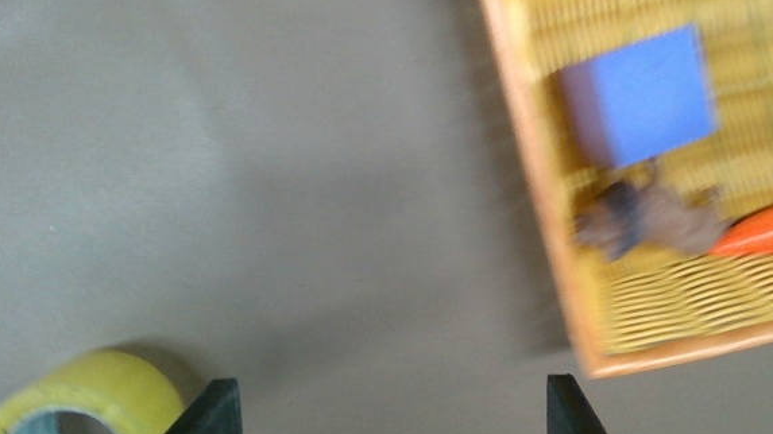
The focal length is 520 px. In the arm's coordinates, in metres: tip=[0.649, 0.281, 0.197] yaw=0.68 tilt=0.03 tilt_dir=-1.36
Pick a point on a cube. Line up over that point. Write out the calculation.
Cube: pixel (638, 95)
Going straight down, the gripper lands at: (415, 240)
Error right in the image: about 0.124 m
Error up in the image: about 0.095 m
Image right, in the arm's axes = (cos(yaw), sin(yaw)) = (cos(0.68), sin(0.68)) = (0.778, 0.629)
Image up, in the arm's axes = (-sin(yaw), cos(yaw)) = (-0.629, 0.778)
Move = error right * image right + error up * image up = 0.124 * (0.778, 0.629) + 0.095 * (-0.629, 0.778) = (0.037, 0.152) m
Goal = tip + move = (0.649, 0.281) + (0.037, 0.152) = (0.686, 0.433) m
Distance to move = sqrt(0.037^2 + 0.152^2) = 0.156 m
Lined up before moving (within 0.02 m)? 0.156 >= 0.02, so no
